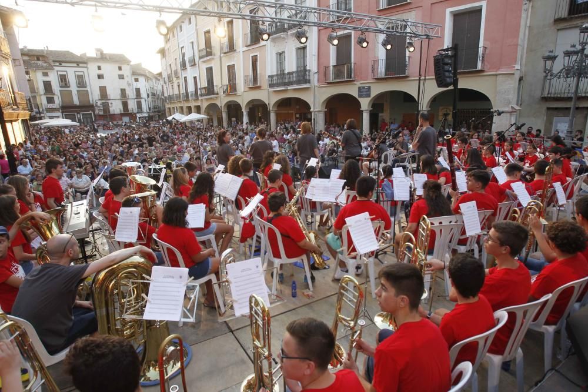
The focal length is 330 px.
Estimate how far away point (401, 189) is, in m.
4.504
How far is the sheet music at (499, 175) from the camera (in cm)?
487.5
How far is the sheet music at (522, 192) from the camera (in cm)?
411.3
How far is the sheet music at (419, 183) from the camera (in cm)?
509.4
